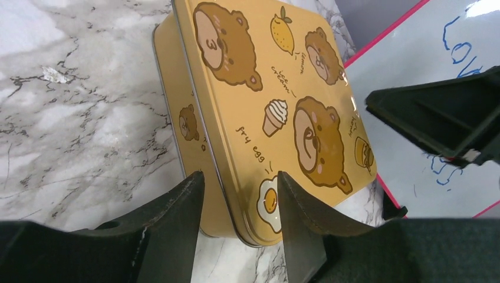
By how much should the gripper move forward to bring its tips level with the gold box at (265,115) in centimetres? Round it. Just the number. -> 5
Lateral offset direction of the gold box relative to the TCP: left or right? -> right
